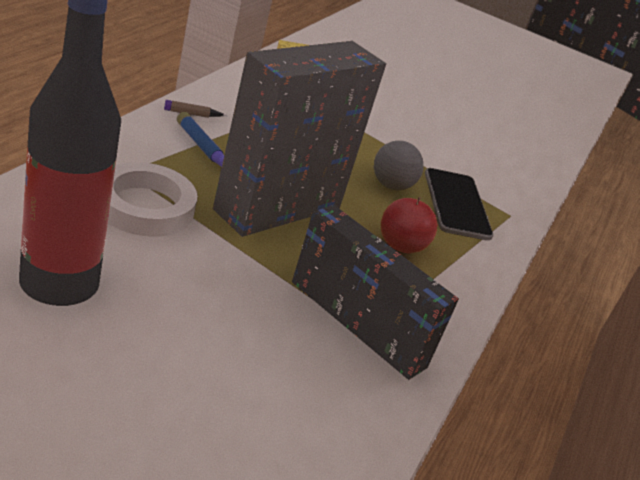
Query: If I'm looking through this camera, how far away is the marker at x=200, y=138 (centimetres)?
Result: 108.2 centimeters
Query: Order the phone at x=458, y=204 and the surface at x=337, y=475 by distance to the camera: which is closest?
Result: the surface at x=337, y=475
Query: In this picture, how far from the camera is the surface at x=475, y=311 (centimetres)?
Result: 95.8 centimeters
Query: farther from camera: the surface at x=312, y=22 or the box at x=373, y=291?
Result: the surface at x=312, y=22
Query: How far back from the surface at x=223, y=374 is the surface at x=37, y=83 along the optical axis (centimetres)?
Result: 162.0 centimeters
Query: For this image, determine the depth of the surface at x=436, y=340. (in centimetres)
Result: 82.5 centimeters
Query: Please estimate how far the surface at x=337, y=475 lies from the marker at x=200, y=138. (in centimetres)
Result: 52.3 centimeters
